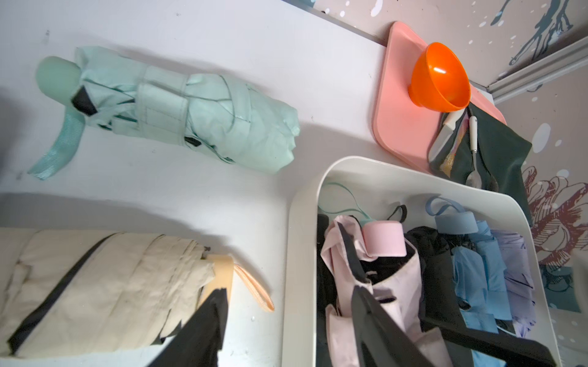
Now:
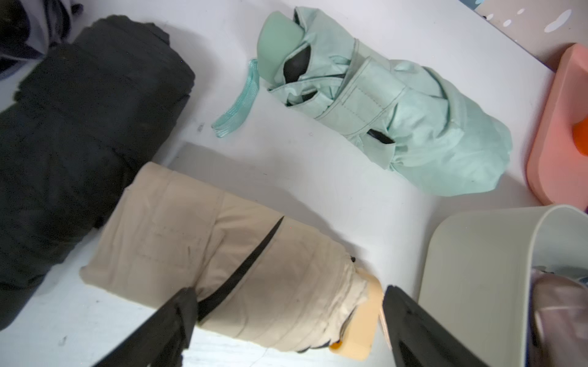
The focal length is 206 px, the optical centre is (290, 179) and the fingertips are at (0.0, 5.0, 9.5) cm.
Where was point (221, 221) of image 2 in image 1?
[25, 260]
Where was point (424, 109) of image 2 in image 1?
[212, 112]
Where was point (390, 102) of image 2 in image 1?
[179, 113]
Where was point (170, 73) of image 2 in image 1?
out of view
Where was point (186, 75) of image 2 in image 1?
out of view
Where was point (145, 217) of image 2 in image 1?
out of view
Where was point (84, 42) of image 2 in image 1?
out of view
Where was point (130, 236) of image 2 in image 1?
out of view
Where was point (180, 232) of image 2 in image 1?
out of view
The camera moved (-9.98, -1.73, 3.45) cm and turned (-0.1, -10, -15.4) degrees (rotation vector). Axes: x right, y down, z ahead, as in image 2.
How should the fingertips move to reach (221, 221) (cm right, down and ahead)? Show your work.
Match in image 1: (25, 260)
Lens distortion: small
With the camera's turn undone = (25, 260) rotated by (0.1, 10, 15.4) degrees = (95, 189)
Shift in x = 95 − 221 = -126 px
Pixels from centre = 95 − 290 = -195 px
Depth = (focal length × move right − pixels from centre × move ahead) ÷ shift = (206 × (-9.98) − (-195) × 3.45) ÷ (-126) = (-2055.88 − (-672.75)) ÷ (-126) = -1383.13 ÷ (-126) = 11.0 cm
Right of the camera = (x − centre x) × depth ÷ focal length = (221 − 290) × 11.0 ÷ 206 = -3.7 cm
Down from the camera = (y − centre y) × depth ÷ focal length = (221 − 179) × 11.0 ÷ 206 = 2.2 cm
Offset = (right, down, depth) − fingertips = (-3.7, 2.2, 11.0) − (0.0, 5.0, 9.5) = (-3.7, -2.8, 1.5) cm
Would the fingertips close on that exact spot? no
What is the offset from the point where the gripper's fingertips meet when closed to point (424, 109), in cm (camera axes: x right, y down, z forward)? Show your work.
Match in image 1: (212, 112)
Lens distortion: small
With the camera's turn undone = (212, 112) rotated by (0.1, 10, 15.4) degrees = (270, 101)
Shift in x = 270 − 424 = -154 px
Pixels from centre = 270 − 290 = -20 px
Depth = (focal length × move right − pixels from centre × move ahead) ÷ shift = (206 × (-9.98) − (-20) × 3.45) ÷ (-154) = (-2055.88 − (-69)) ÷ (-154) = -1986.88 ÷ (-154) = 12.9 cm
Right of the camera ≈ 8.4 cm
Down from the camera ≈ -4.1 cm
Offset = (right, down, depth) − fingertips = (8.4, -4.1, 12.9) − (0.0, 5.0, 9.5) = (8.4, -9.1, 3.4) cm
Would the fingertips close on that exact spot? no
